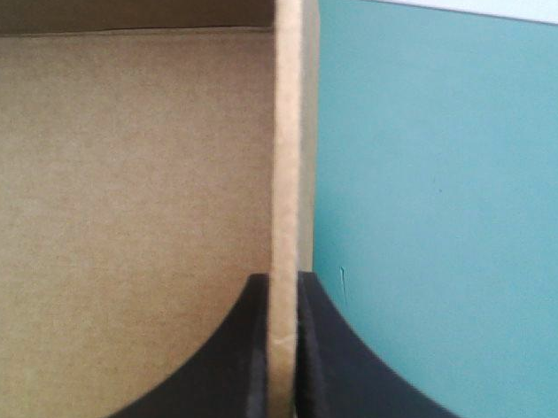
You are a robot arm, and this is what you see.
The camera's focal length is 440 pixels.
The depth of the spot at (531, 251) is 28.4 cm.
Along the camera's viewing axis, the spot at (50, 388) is 18.4 cm out.
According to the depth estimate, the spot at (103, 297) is 18.5 cm from the camera.
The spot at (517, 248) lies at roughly 28.6 cm from the camera.
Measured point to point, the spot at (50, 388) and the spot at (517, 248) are 27.1 cm apart.
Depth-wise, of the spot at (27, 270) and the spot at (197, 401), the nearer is the spot at (197, 401).
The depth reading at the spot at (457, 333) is 27.9 cm.
